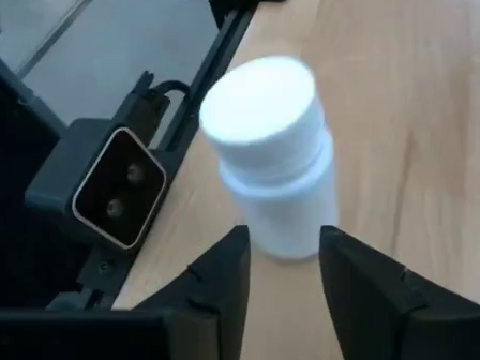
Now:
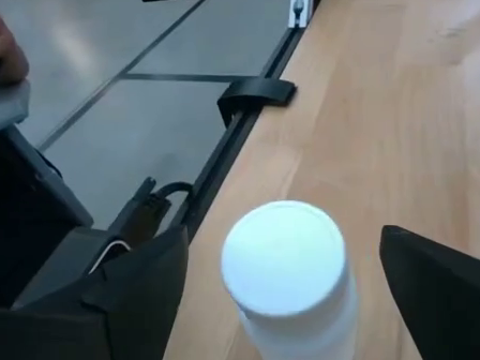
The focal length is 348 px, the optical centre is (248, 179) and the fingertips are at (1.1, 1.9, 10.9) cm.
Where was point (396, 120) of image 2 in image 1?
[400, 11]
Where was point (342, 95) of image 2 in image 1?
out of view
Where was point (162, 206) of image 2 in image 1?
[161, 102]
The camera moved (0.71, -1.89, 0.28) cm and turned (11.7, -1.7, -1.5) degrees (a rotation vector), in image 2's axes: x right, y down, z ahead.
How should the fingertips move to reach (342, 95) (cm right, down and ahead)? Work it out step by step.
Same point in image 1: out of view, so can't triangulate
Estimated depth ~ 26.0 cm
Right of the camera = (x - centre x) * depth / focal length = (342 - 248) * 26.0 / 348 = 7.0 cm
Down from the camera = (y - centre y) * depth / focal length = (95 - 179) * 26.0 / 348 = -6.3 cm
Offset = (right, down, depth) - fingertips = (7.0, -6.3, 26.0) - (1.1, 1.9, 10.9) = (5.9, -8.2, 15.1) cm
Would the fingertips close on that exact spot? no
